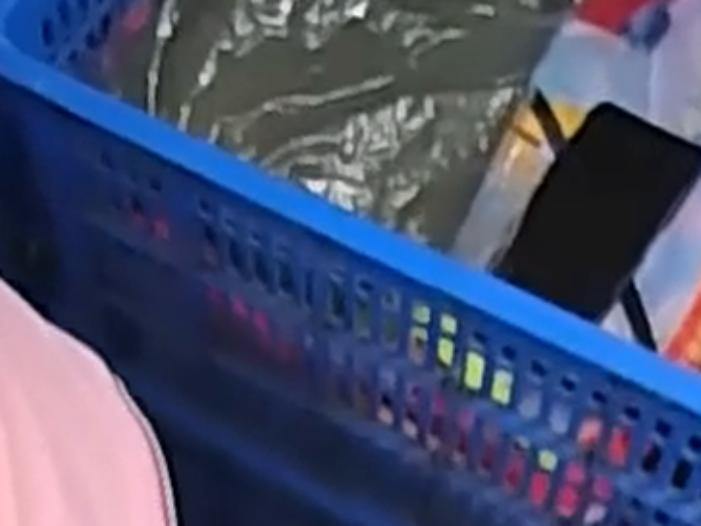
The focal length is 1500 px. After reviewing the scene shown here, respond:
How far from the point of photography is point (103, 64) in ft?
2.84

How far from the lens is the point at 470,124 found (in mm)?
878

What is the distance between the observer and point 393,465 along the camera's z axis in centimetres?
89.3

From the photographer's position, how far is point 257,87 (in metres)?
0.83

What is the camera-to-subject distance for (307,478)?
3.088ft

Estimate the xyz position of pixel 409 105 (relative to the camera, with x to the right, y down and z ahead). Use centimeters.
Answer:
(3.3, -9.1, 85.8)

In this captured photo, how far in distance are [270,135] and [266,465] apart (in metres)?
0.23

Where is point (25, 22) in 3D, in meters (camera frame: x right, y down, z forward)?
(-0.175, -0.129, 0.791)

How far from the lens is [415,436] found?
0.87 metres

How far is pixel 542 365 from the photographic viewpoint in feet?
2.33

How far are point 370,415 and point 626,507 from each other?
0.518 ft

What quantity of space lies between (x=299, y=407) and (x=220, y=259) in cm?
12.1

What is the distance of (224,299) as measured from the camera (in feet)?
2.78

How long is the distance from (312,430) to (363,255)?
0.23 m

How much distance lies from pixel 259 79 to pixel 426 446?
22.9 centimetres

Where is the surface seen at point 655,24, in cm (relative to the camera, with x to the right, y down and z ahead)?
(19.5, -15.4, 96.5)

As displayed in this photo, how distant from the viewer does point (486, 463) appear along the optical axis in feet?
2.83
